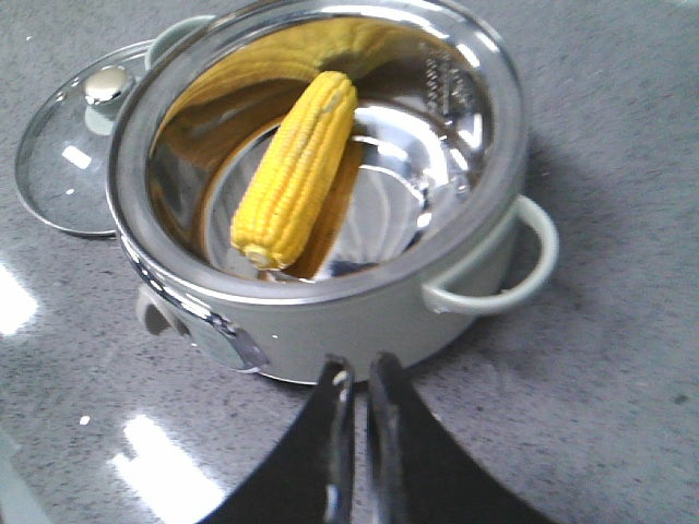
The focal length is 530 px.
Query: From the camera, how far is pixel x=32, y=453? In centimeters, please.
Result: 35.3
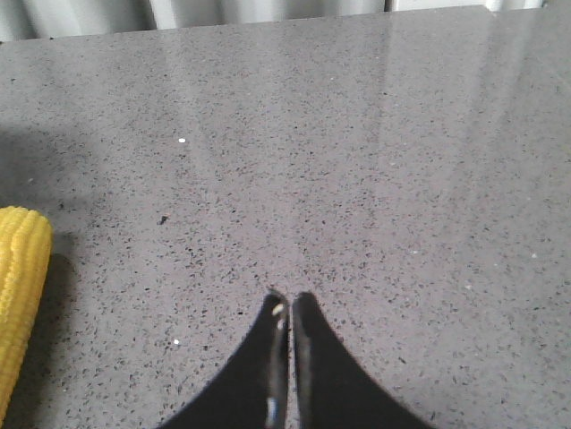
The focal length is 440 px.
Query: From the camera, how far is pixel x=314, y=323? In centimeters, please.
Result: 9.5
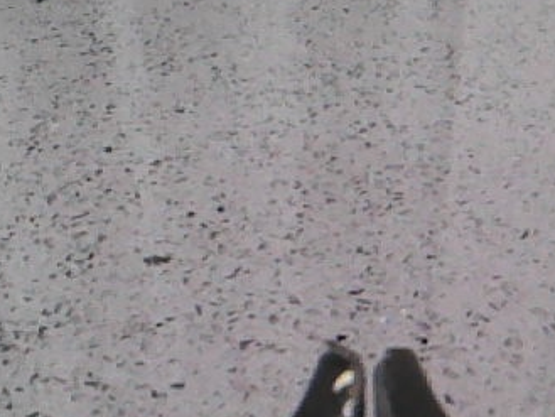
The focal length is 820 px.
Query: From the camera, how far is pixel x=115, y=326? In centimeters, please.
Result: 18.1
